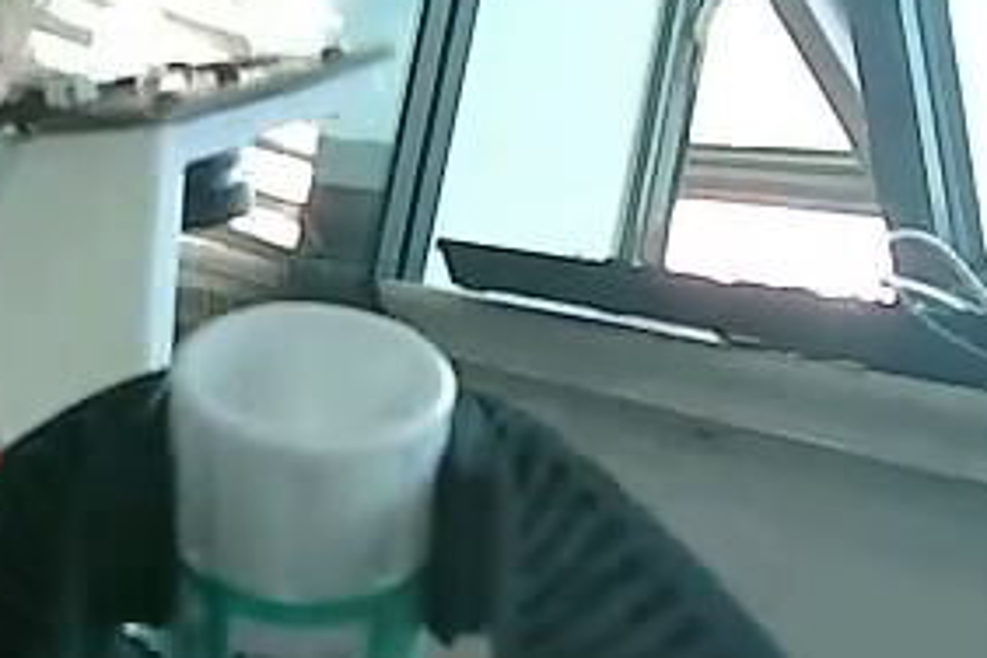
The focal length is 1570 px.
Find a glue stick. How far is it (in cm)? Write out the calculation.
Location: (309, 649)
Endpoints: (170, 628), (425, 634)
Size in pixels = √((425 − 170)² + (634 − 628)²) = 255 px
True size ≈ 1.9 cm
Distance = focal length × true size ÷ size in pixels = 1570 × 1.9 ÷ 255 = 11.7 cm
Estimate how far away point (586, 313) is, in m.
0.65
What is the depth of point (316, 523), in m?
0.11
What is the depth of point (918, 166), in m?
0.99
